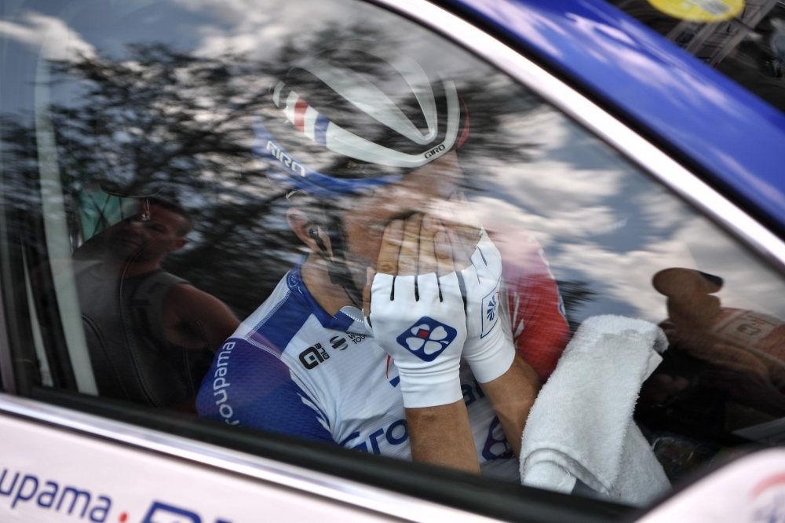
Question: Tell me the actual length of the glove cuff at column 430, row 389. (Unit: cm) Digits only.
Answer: 6.7

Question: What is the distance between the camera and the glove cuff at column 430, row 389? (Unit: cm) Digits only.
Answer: 95.1

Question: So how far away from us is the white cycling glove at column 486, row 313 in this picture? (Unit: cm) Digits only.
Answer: 94.7

